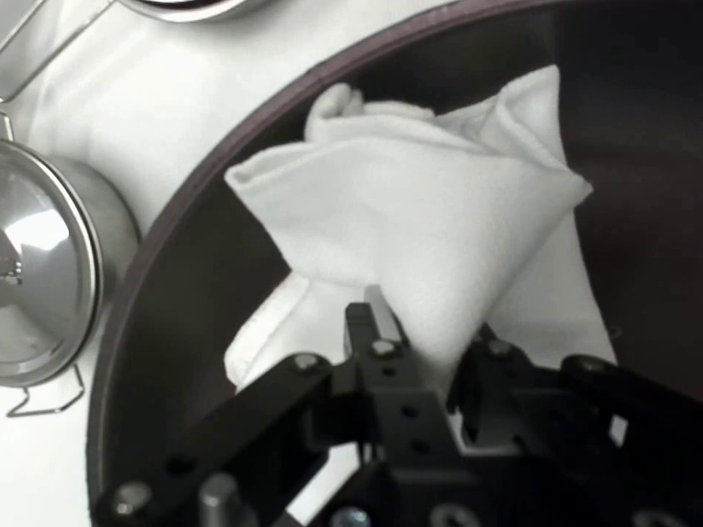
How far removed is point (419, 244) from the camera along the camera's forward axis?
142 millimetres

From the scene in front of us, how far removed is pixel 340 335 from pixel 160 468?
0.084 meters

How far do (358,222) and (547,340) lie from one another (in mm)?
67

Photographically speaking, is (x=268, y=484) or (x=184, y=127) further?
(x=184, y=127)

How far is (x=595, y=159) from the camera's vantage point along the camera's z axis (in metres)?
0.185

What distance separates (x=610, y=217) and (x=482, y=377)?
0.313 ft

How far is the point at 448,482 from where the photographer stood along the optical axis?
0.081 metres

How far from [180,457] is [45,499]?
9.42 inches

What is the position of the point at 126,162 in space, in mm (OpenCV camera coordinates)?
(-101, -45, 233)

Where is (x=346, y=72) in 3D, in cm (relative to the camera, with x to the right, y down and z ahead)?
(-0.2, -5.5, 15.6)

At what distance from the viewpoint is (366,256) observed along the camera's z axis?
0.157 metres

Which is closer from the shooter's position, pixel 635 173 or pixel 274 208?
pixel 274 208

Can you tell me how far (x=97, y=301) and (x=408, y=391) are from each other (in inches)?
5.70

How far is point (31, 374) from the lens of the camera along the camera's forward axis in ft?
0.693

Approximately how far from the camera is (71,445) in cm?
26.1

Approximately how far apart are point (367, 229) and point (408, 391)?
0.059 metres

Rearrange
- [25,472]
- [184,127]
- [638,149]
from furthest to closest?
1. [25,472]
2. [184,127]
3. [638,149]

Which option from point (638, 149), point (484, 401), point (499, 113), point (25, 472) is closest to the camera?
point (484, 401)

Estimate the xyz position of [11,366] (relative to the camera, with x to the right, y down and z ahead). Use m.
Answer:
(-0.141, 0.043, 0.213)

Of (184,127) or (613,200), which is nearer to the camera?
(613,200)

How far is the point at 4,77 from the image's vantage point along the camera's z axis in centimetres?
22.3

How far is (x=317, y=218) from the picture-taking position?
160 mm

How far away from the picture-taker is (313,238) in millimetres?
163
